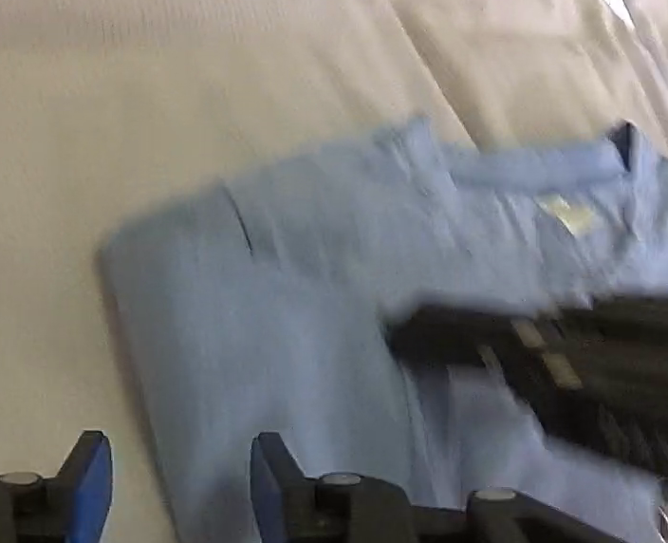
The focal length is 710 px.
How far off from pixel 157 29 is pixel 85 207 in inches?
3.37

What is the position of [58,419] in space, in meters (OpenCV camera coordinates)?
(-0.066, 0.036, 0.160)

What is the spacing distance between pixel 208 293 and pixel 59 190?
2.06 inches

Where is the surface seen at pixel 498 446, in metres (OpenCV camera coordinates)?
(0.060, 0.060, 0.240)

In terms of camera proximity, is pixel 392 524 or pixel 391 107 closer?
pixel 392 524

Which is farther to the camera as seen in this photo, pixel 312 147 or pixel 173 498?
pixel 312 147

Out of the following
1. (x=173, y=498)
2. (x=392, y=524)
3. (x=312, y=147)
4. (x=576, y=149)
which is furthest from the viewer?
(x=576, y=149)

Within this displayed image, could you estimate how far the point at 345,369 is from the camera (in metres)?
0.216

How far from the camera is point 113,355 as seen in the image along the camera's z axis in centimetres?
17.6

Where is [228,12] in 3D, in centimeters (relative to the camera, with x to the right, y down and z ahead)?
(-3.9, -10.3, 26.6)

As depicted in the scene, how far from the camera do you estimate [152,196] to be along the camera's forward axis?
0.206 metres

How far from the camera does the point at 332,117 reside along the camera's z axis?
27.0cm

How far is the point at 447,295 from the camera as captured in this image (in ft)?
0.845

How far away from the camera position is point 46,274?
0.175 metres

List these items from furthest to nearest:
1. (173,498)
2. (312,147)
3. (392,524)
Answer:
(312,147) → (173,498) → (392,524)

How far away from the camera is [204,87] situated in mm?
240

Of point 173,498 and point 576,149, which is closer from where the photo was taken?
point 173,498

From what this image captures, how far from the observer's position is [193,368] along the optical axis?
0.609 ft

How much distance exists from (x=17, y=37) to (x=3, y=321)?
0.100 metres

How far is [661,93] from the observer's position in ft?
1.645

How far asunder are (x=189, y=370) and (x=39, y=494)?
9.3 cm

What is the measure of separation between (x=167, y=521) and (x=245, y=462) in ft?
0.087

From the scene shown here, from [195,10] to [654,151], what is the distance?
313 mm
